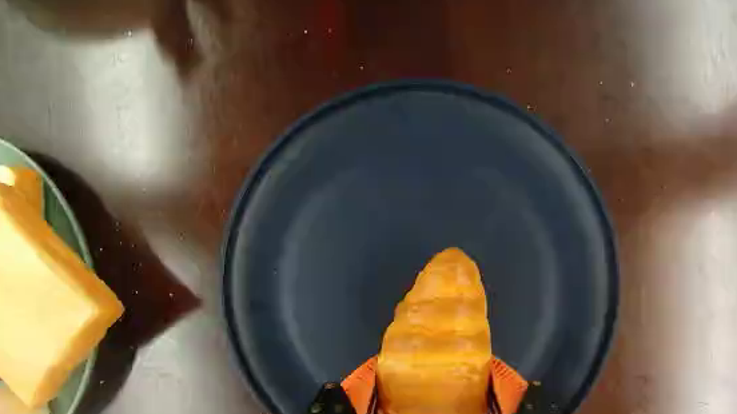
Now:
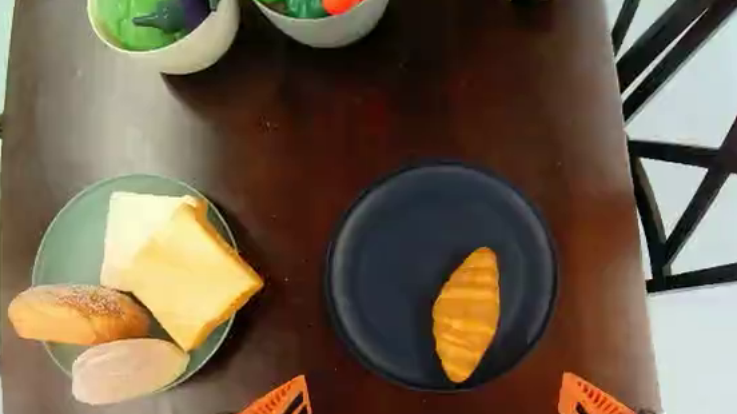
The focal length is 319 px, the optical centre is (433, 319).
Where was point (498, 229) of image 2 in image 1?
[508, 197]
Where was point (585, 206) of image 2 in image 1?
[670, 155]
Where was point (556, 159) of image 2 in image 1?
[619, 67]
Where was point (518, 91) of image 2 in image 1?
out of view
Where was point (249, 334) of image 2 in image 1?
[128, 375]
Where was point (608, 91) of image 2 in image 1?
out of view
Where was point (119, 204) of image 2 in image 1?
out of view
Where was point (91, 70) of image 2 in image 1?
out of view
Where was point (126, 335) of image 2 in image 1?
out of view
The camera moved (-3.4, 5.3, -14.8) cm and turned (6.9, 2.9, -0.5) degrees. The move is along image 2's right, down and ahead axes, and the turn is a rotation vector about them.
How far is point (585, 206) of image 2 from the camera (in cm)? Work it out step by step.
Same point in image 1: (670, 155)
Lens distortion: small
With the camera's turn undone = (670, 155) rotated by (-6.9, -2.9, 0.5) degrees = (636, 207)
Shift in x = 636 - 585 = 51 px
Pixels from centre = 636 - 433 = 203 px
Depth = (focal length * move right - pixels from centre * move ahead) / shift = (319 * (-3.4) - 203 * (-14.8)) / 51 = (-1084.6 - (-3004.4)) / 51 = 1919.8 / 51 = 37.6 cm
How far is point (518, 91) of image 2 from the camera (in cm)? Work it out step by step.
Same point in image 1: out of view, so can't triangulate
Depth: about 37.6 cm
